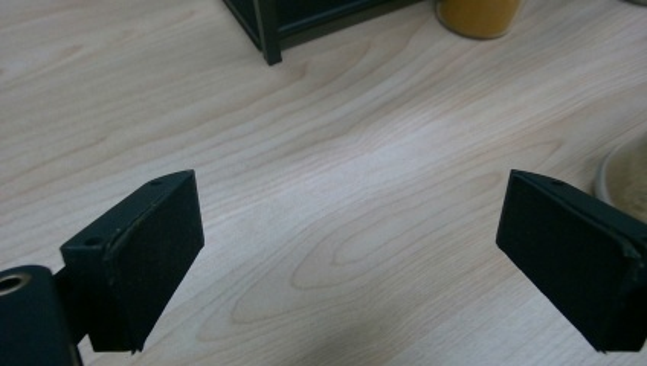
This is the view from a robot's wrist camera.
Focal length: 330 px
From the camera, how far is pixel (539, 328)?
About 11.5 centimetres.

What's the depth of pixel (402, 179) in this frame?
About 14.8 centimetres.

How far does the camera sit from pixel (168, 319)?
About 11.5 centimetres.

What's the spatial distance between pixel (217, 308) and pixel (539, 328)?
About 11.4 centimetres.

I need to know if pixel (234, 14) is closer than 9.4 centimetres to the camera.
No.

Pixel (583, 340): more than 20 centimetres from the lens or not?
No.

